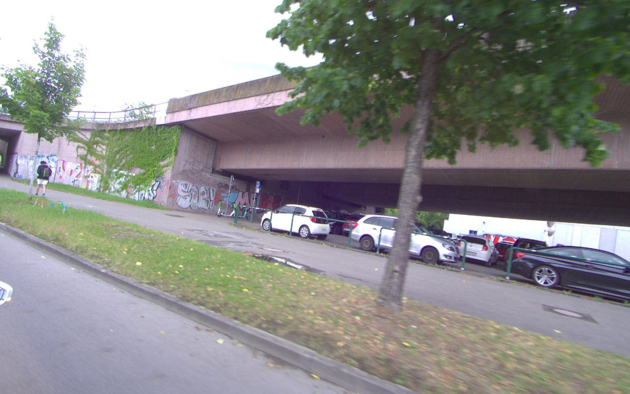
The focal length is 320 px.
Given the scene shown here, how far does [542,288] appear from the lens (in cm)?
915

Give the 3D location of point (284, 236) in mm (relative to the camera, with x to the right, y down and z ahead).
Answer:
(-1396, 1292, 14362)

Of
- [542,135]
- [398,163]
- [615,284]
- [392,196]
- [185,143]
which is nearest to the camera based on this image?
[542,135]

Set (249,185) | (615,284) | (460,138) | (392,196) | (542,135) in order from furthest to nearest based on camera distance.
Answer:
(392,196) > (249,185) > (615,284) > (460,138) > (542,135)

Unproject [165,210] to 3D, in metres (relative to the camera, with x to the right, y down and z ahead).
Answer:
(-9.74, 0.30, 20.89)

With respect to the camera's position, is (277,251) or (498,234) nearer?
(277,251)

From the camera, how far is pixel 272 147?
70.6 feet

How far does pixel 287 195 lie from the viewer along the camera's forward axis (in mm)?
30949

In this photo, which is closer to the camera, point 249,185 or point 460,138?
point 460,138

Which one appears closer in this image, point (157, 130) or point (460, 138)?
point (460, 138)

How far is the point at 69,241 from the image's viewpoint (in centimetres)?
645

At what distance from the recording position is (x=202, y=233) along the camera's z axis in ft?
37.9

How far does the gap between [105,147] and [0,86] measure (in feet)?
56.2

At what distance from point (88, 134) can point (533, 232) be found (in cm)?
5129

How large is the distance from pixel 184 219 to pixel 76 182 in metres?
18.7

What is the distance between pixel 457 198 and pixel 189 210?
790 inches

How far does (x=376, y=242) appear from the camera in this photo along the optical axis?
1270 cm

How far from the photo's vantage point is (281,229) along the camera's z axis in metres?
15.5

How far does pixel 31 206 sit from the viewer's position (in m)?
11.3

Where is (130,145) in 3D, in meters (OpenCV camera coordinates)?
(-14.53, -4.52, 25.27)

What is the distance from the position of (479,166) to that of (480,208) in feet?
51.2

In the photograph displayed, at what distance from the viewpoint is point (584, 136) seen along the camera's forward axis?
11.2 ft

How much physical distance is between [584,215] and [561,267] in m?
19.8
